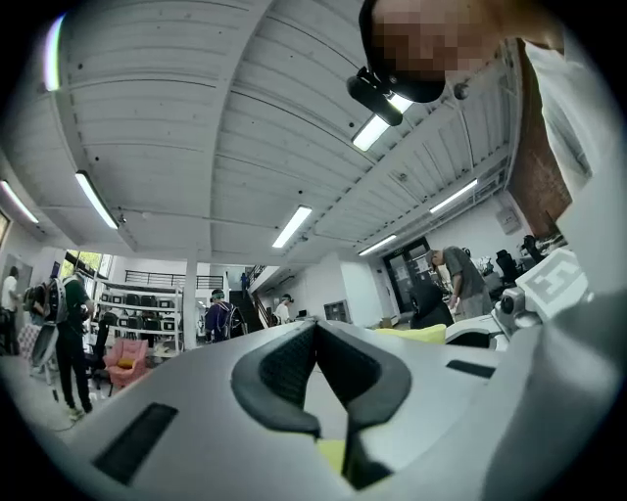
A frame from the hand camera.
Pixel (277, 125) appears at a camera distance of one hundred twenty-two centimetres.
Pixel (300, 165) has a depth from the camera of one hundred seventy-three centimetres.
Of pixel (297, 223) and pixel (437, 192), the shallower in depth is pixel (297, 223).
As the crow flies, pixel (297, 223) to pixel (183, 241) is two hundred fifty-six centimetres.
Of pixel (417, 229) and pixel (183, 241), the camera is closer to pixel (183, 241).
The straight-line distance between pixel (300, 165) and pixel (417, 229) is four hundred thirty-four centimetres.
